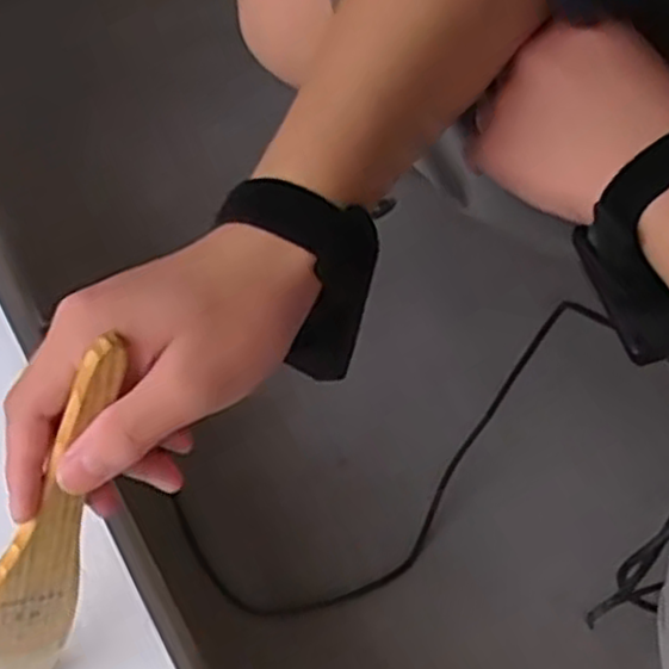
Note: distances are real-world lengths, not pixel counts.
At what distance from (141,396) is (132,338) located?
2.1 centimetres

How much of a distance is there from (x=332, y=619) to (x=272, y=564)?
63 mm

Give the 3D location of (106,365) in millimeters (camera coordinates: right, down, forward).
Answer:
(-81, 11, 301)

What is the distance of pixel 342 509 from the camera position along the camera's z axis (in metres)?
0.70

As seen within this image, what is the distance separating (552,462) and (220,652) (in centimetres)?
30.1

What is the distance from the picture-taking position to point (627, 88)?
36.9cm

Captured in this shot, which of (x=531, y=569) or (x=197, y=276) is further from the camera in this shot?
(x=531, y=569)

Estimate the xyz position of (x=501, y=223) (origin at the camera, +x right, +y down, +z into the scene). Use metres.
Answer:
(0.101, -0.067, 0.540)

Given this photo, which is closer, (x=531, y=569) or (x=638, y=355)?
(x=638, y=355)

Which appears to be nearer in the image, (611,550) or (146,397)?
(146,397)

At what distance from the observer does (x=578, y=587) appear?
2.188 feet

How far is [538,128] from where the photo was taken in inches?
15.26

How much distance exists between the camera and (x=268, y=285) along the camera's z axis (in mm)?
327

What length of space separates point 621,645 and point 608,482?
122mm

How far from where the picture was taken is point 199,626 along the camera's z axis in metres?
0.65

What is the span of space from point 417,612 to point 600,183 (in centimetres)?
40.8

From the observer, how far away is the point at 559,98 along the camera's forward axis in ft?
1.25

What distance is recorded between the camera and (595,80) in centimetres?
37.5

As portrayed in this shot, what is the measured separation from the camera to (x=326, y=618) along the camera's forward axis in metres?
0.66

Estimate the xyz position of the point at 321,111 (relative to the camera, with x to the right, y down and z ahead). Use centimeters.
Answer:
(-0.6, -9.4, 36.9)

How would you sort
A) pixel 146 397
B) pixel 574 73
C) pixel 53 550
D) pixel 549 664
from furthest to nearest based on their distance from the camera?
pixel 549 664 → pixel 574 73 → pixel 53 550 → pixel 146 397

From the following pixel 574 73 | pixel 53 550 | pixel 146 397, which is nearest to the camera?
pixel 146 397

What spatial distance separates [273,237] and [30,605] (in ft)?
0.60
